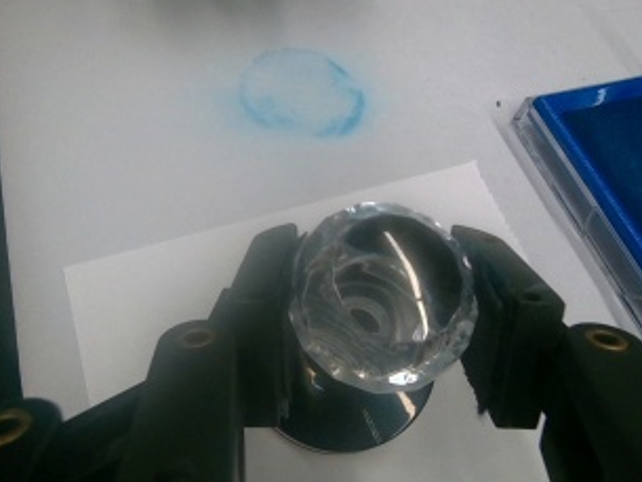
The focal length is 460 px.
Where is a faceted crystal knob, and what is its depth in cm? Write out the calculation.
Position in the image: (360, 278)
Edges: (383, 205), (383, 392)
Span in the image = 392 − 205 = 187 px
Actual span ≈ 3.6 cm
Depth = focal length × actual span ÷ span in the image = 460 × 3.6 ÷ 187 = 8.9 cm
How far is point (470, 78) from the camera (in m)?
0.198
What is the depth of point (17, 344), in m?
0.126
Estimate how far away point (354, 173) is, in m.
0.167
